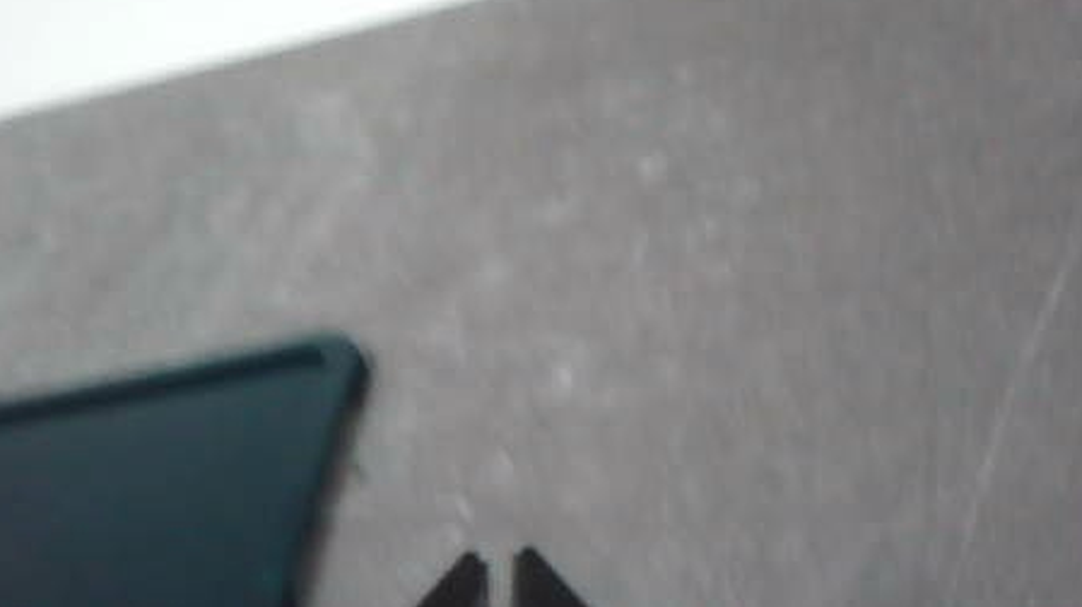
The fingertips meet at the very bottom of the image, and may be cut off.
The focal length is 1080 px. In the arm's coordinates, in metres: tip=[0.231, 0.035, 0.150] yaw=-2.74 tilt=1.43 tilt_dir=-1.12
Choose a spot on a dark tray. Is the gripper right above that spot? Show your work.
Dark tray: pixel (44, 560)
Spot straight below the gripper: below the image
Error right in the image: about -0.192 m
Error up in the image: about 0.180 m
Image right, in the arm's axes = (cos(yaw), sin(yaw)) = (cos(-2.74), sin(-2.74)) = (-0.920, -0.391)
Image up, in the arm's axes = (-sin(yaw), cos(yaw)) = (0.391, -0.920)
Move = error right * image right + error up * image up = -0.192 * (-0.920, -0.391) + 0.180 * (0.391, -0.920) = (0.247, -0.091) m
Target = tip + move = (0.231, 0.035) + (0.247, -0.091) = (0.478, -0.056) m
Length of the move = sqrt(0.247^2 + (-0.091)^2) = 0.263 m
Lined up (within 0.02 m)? 0.263 >= 0.02, so no
